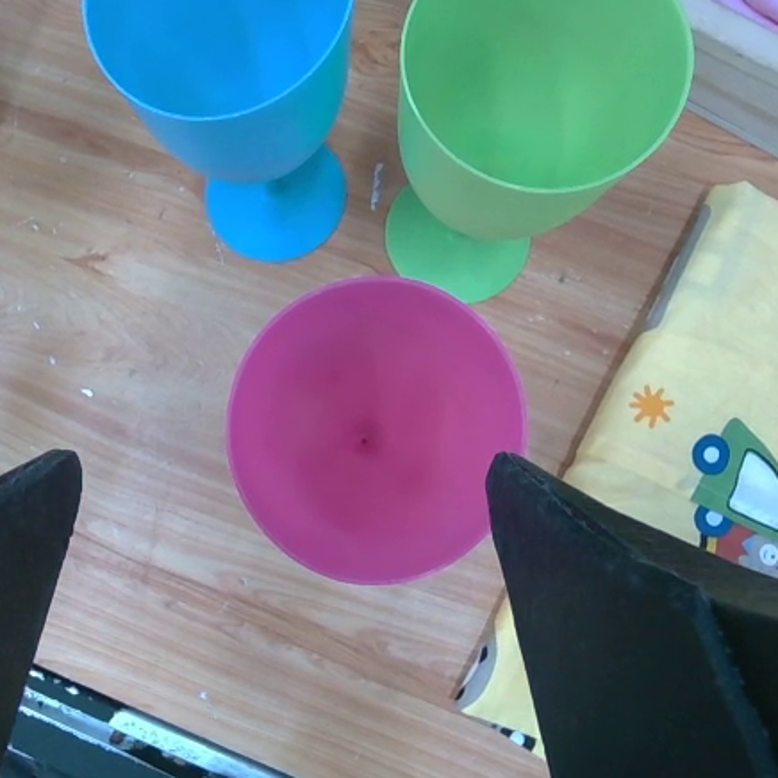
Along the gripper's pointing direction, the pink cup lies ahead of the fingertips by 8.9 centimetres.
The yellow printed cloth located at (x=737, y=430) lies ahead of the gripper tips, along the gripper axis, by 11.2 centimetres.
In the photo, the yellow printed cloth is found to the right of the gripper.
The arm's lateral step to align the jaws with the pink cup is 3.2 centimetres right.
